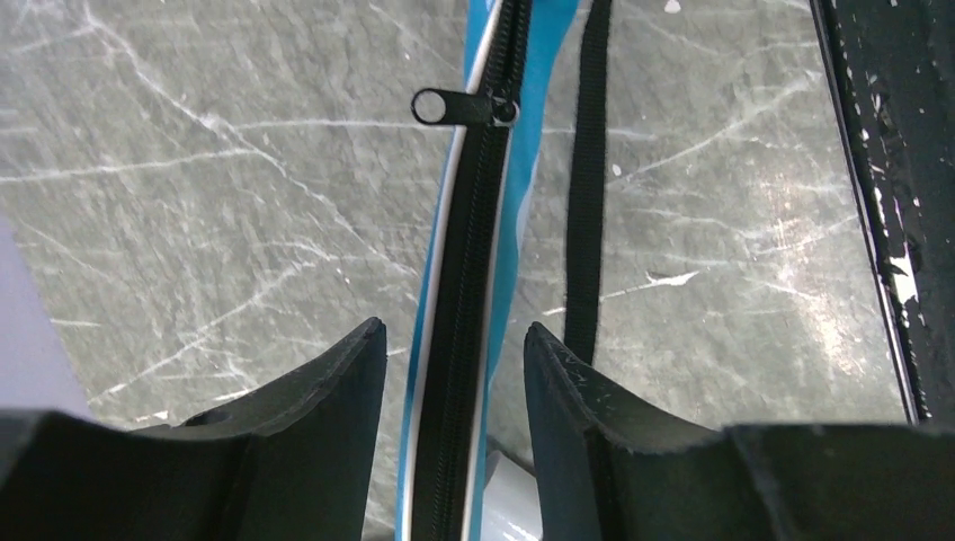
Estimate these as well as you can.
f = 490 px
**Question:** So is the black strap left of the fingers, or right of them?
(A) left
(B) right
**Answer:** (B)

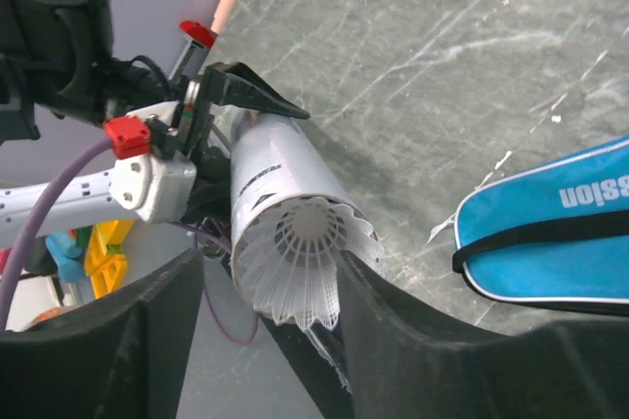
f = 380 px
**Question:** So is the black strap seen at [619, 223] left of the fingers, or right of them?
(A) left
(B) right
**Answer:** (B)

